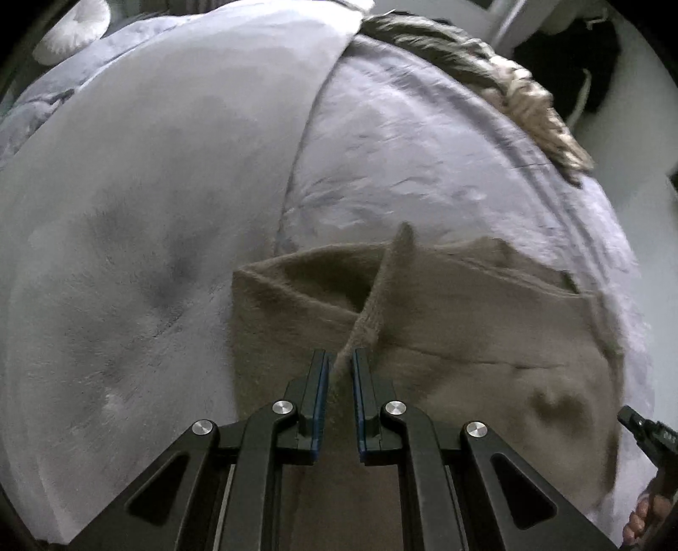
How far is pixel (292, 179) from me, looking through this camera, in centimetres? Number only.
17.6
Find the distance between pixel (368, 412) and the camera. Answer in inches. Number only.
3.0
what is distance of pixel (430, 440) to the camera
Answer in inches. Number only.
2.4
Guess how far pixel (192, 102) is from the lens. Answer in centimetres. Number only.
16.6
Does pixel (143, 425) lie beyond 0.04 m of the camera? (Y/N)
Y
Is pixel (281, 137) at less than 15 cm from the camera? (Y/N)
N
